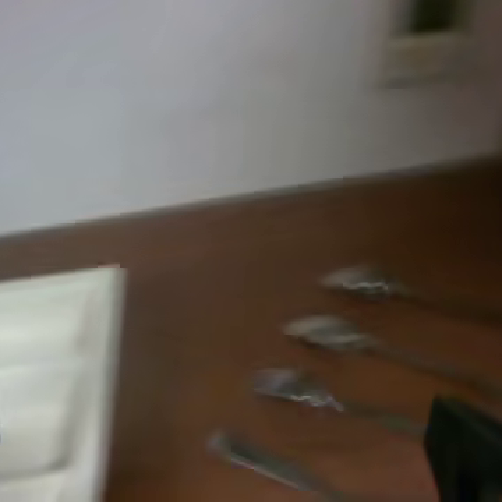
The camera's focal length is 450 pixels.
**distance gripper fingertips→the metal spoon @ x=325, y=332?**
About 35.0 centimeters from the metal spoon @ x=325, y=332.

